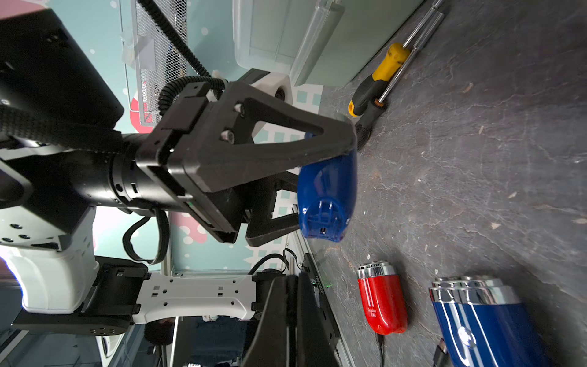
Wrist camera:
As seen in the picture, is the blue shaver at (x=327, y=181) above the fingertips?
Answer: Yes
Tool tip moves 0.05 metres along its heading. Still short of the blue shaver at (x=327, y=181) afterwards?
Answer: No
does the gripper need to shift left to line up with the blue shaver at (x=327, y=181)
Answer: No
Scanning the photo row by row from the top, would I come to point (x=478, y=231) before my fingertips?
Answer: Yes
